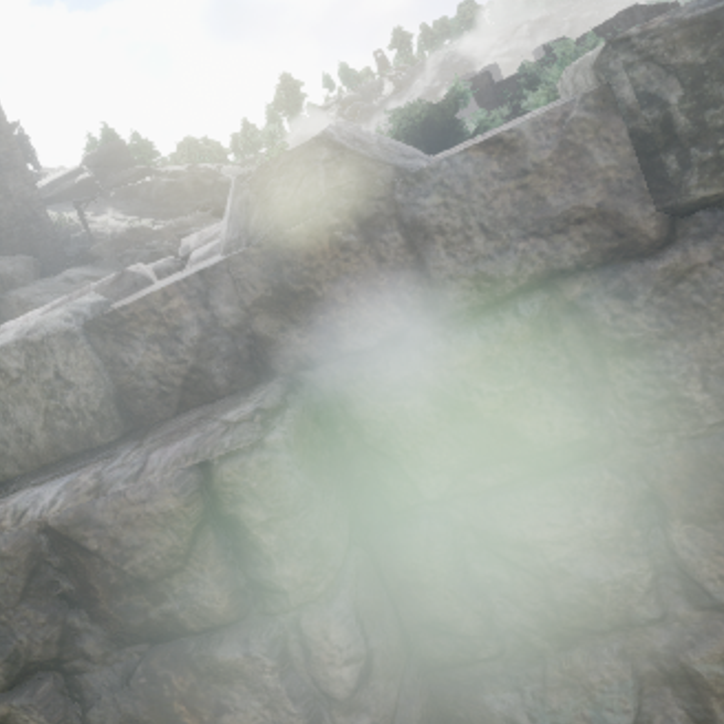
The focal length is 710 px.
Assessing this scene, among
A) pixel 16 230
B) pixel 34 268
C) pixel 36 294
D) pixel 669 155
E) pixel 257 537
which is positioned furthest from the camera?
pixel 16 230

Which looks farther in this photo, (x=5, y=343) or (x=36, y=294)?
(x=36, y=294)

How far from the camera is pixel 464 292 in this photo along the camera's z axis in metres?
1.55

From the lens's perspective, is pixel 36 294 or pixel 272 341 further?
pixel 36 294

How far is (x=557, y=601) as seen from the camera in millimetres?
1758

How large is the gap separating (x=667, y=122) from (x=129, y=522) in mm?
1366

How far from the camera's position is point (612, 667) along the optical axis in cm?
179

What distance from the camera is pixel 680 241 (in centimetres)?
142

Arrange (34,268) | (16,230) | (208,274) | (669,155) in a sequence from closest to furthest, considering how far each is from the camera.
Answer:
(669,155)
(208,274)
(34,268)
(16,230)

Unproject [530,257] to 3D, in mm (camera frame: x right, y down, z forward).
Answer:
(356, -230, 1493)

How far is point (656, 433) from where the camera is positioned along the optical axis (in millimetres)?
1566

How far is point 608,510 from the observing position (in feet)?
5.42

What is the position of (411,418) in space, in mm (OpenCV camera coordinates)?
(112, 118, 1672)

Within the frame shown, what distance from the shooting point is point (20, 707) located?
5.84 ft

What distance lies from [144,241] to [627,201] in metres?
38.1

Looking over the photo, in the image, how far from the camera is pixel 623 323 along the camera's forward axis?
4.92 ft

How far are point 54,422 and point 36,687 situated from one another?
23.7 inches

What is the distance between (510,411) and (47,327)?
1.14 meters

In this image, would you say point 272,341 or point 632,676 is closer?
point 272,341

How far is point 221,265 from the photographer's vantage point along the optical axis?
64.6 inches

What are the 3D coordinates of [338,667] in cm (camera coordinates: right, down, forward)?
(-5, 61, 155)

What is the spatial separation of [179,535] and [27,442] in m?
0.61

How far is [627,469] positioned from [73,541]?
1219 mm
